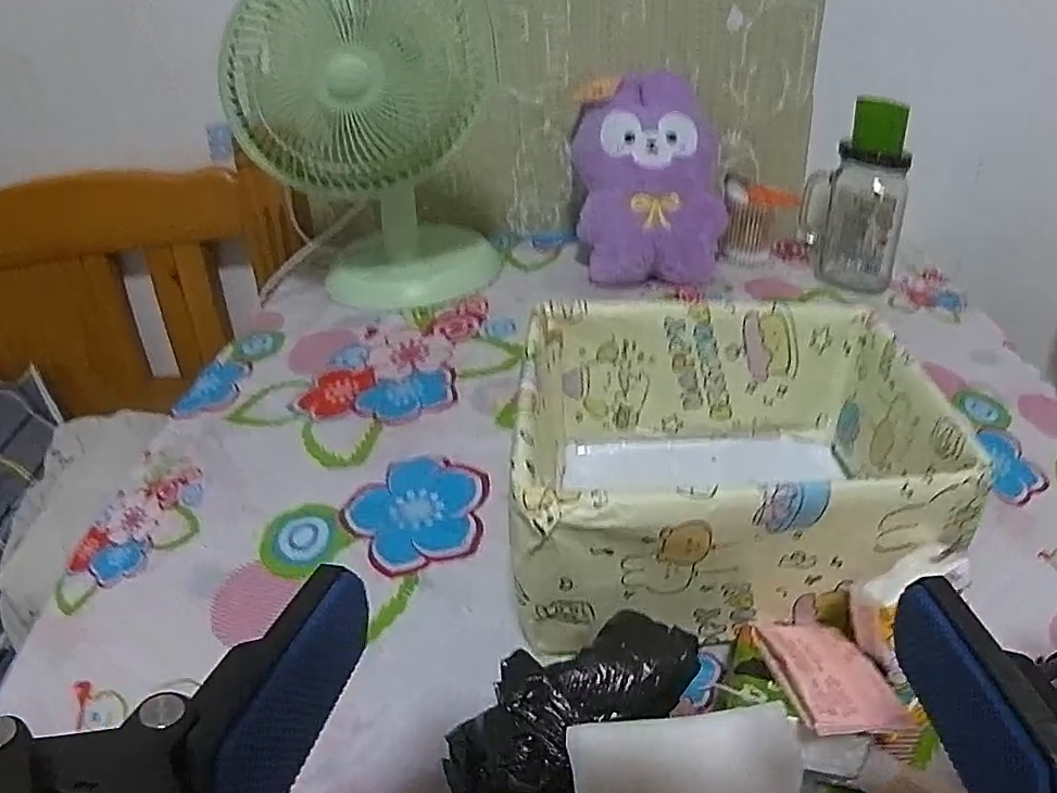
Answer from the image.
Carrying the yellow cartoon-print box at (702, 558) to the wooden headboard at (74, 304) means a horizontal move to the left in the frame.
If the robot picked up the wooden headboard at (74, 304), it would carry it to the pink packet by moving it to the right in the frame.
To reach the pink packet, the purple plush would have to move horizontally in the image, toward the right.
